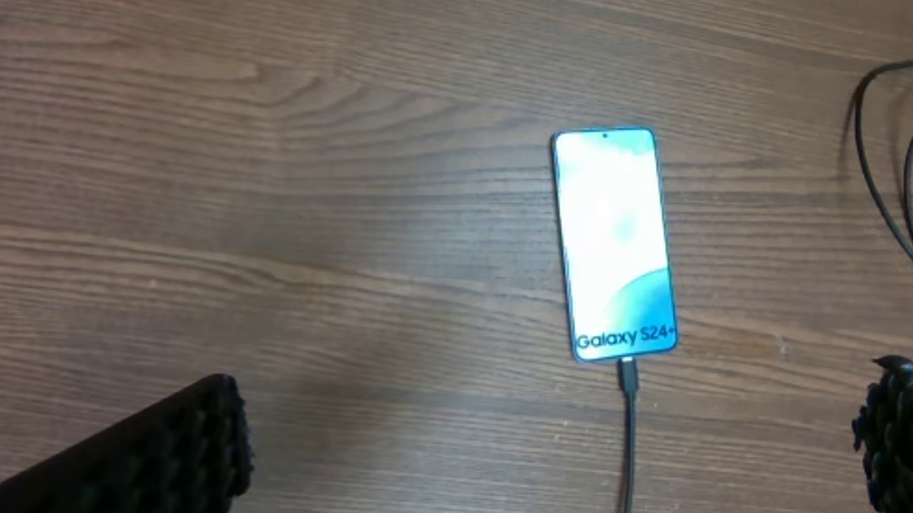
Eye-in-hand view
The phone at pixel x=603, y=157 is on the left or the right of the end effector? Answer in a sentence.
To line up with the phone at pixel x=603, y=157, the gripper must shift right.
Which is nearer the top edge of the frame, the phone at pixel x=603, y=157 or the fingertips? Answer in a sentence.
The phone at pixel x=603, y=157 is closer to the top edge than the fingertips.
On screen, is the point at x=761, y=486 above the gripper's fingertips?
No.
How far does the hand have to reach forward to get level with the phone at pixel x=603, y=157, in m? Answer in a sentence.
Counting only the direction the gripper points, the phone at pixel x=603, y=157 is ahead of the jaw tips by 0.319 metres.
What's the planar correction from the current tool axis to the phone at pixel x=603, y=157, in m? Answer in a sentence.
The alignment correction needed for the phone at pixel x=603, y=157 in the gripper's frame is 0.046 metres right and 0.090 metres down.
